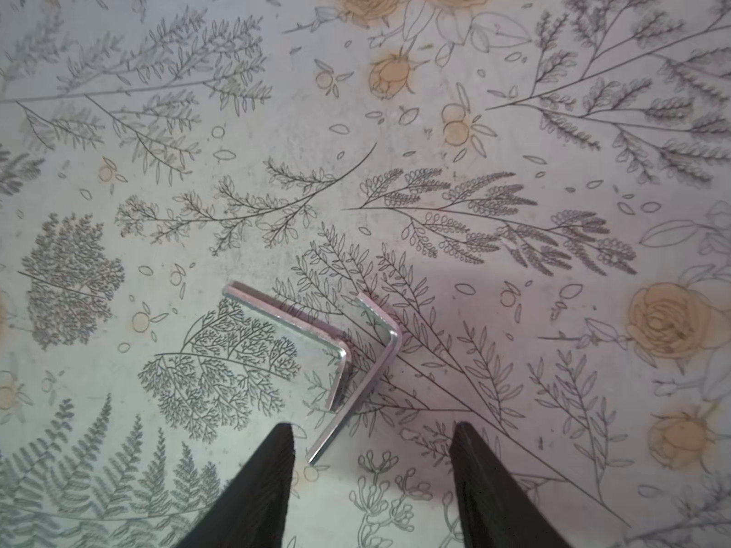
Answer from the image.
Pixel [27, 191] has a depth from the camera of 0.163 m.
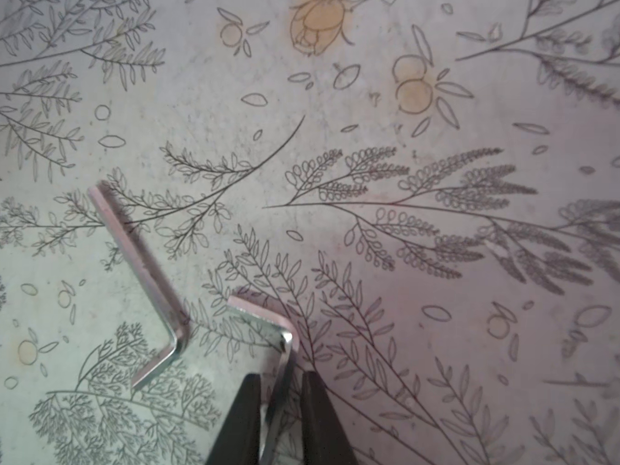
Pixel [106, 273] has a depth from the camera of 0.108 m.
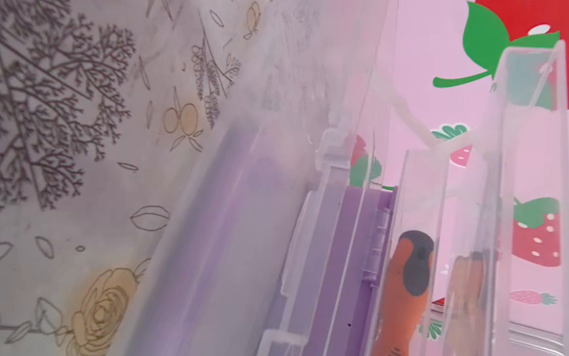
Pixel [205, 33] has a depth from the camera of 0.154 m.
